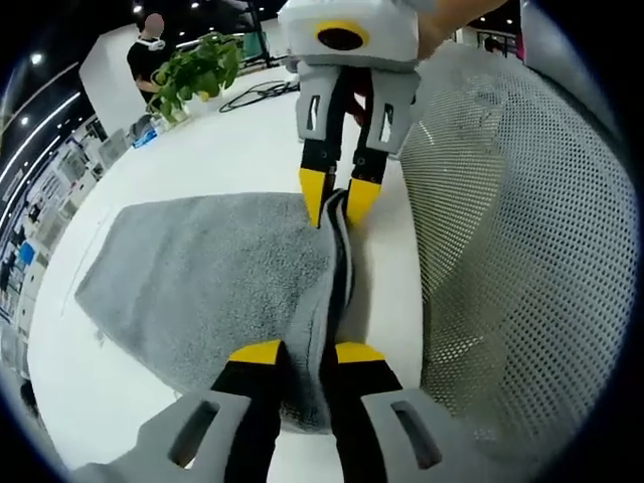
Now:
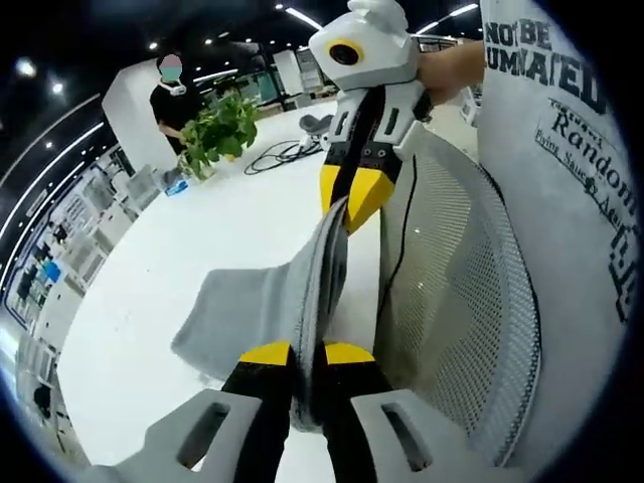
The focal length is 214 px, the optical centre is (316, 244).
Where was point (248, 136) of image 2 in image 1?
[227, 73]
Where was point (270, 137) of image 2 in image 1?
[251, 80]
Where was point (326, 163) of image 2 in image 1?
moved
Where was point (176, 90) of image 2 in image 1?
[155, 44]
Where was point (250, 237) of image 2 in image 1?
[216, 163]
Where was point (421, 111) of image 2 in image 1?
moved
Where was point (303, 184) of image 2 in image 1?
[288, 111]
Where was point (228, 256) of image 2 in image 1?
[187, 187]
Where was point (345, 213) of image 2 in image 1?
moved
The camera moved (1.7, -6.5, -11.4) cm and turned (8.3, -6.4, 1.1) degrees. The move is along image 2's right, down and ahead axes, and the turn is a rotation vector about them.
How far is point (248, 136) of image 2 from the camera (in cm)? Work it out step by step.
In image 1: (227, 73)
Lens distortion: too large to triangulate
Depth ≈ 67.7 cm
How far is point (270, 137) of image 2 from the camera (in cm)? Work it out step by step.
In image 1: (251, 80)
Lens distortion: too large to triangulate
Depth ≈ 102.8 cm
